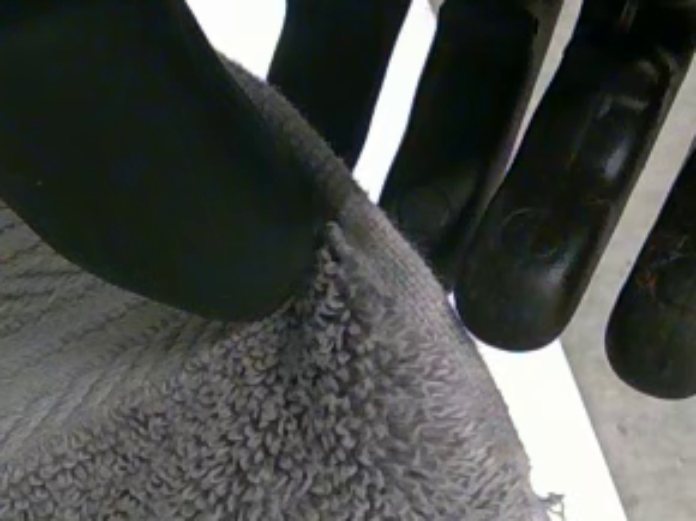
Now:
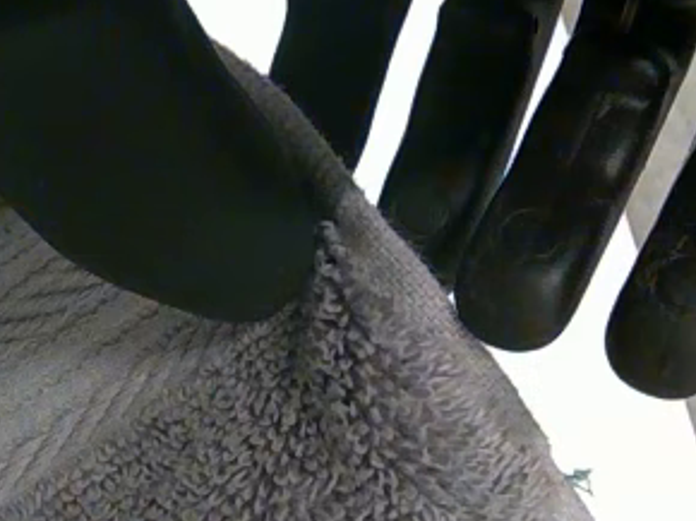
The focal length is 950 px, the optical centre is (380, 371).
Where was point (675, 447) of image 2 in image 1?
[565, 427]
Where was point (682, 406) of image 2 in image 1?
[572, 387]
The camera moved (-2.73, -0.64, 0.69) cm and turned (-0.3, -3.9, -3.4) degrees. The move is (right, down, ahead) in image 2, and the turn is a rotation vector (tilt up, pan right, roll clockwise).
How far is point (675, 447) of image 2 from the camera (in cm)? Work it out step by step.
Match in image 1: (565, 427)
Lens distortion: small
Without the rotation = (565, 427) rotated by (0.3, 3.9, 3.4) degrees = (629, 436)
Parallax in x = 629 - 675 = -46 px
Pixels from centre = 629 - 380 = 249 px
Depth = (focal length × move right - pixels from centre × move ahead) / parallax = (950 × (-2.73) - 249 × 0.69) / (-46) = (-2593.5 - 171.81) / (-46) = -2765.31 / (-46) = 60.1 cm
